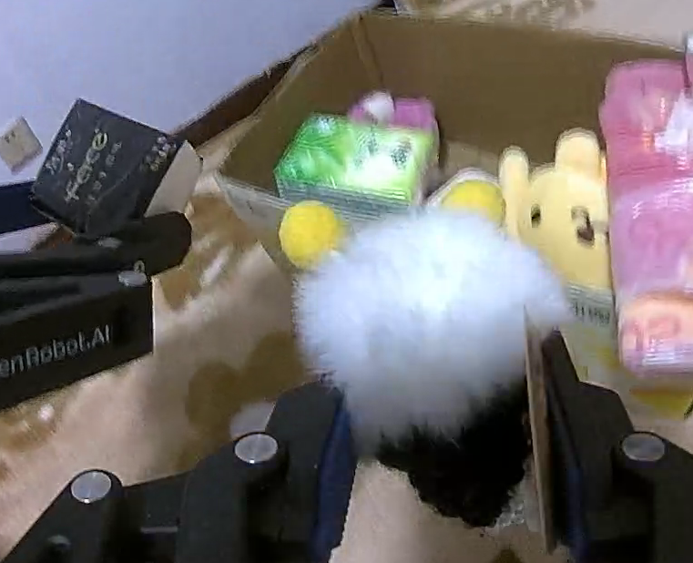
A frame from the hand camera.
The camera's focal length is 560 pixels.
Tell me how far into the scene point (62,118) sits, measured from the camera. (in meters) 1.030 meters
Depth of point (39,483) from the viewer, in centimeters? 31.0 centimeters
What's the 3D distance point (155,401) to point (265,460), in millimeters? 270 millimeters
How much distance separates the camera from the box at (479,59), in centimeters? 29.4 centimeters
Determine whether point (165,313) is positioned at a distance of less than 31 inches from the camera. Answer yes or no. Yes
